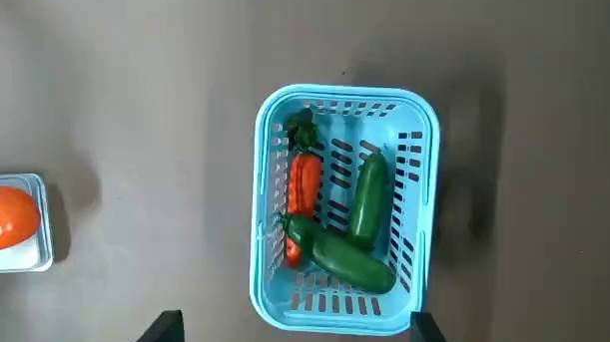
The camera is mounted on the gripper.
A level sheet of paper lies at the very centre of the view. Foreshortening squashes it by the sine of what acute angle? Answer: 84 degrees
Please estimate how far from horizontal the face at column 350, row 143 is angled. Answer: 1 degree
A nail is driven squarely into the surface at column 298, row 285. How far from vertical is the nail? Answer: 86 degrees
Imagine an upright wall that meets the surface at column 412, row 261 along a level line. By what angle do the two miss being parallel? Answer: 5 degrees
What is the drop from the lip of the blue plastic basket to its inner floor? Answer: 16 cm
